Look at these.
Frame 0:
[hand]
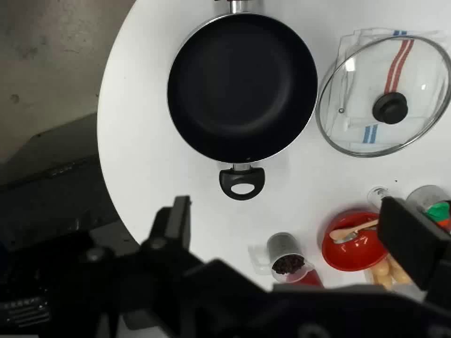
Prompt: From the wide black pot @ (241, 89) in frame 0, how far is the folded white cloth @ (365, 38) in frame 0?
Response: 10 inches

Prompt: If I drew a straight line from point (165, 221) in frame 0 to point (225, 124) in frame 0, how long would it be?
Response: 22 inches

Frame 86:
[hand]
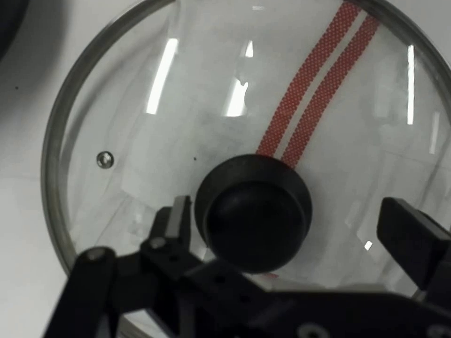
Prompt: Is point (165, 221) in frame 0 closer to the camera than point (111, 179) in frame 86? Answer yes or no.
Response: yes

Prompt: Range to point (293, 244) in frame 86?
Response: 7 inches

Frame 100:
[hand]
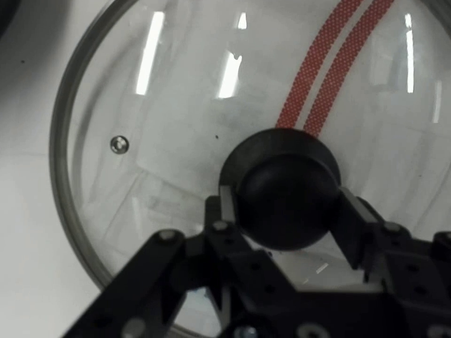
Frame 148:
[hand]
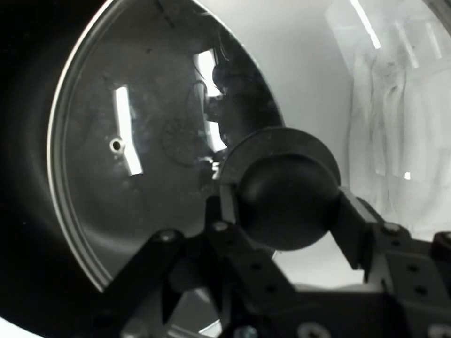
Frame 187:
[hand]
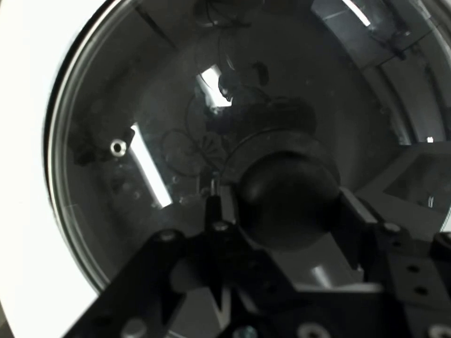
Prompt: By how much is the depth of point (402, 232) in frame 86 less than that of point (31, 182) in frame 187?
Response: 7 inches

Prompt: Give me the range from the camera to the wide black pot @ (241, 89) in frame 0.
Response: 26 inches

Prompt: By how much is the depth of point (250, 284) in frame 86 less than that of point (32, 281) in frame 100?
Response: 6 inches

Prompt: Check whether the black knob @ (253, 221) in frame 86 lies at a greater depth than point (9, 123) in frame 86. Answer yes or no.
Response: no

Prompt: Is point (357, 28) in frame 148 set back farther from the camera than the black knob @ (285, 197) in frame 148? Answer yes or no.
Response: yes

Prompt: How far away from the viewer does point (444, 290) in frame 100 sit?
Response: 4 inches

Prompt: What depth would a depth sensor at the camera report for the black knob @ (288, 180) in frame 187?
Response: 6 inches

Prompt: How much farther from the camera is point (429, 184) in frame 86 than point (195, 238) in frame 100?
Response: 4 inches

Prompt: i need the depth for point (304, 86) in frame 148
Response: 12 inches

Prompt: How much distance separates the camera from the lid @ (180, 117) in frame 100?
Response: 8 inches

